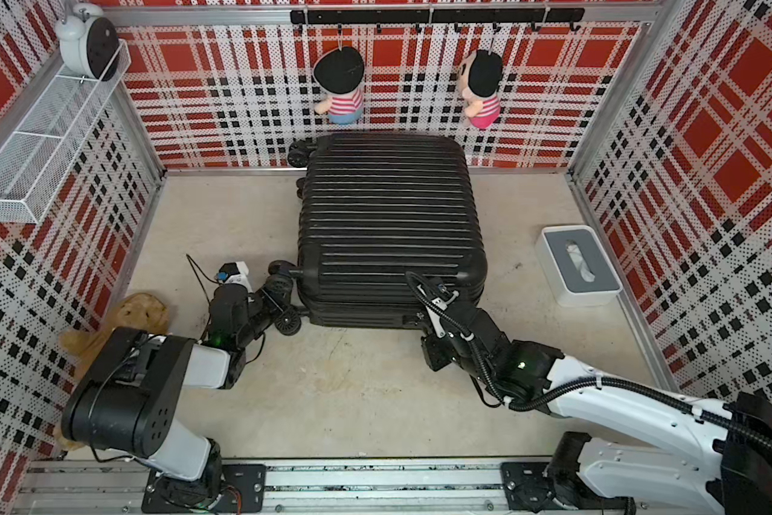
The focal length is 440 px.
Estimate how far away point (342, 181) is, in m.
0.908
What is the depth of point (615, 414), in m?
0.501
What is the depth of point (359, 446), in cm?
80.4
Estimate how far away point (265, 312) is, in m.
0.830
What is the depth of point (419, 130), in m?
1.209
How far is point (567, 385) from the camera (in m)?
0.543
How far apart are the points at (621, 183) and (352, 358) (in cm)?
78.4
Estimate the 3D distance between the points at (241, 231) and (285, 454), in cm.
52.4
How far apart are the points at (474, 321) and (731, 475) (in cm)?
28.6
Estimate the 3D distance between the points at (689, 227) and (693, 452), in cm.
57.5
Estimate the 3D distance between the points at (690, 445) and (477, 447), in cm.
41.5
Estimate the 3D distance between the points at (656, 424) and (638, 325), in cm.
60.7
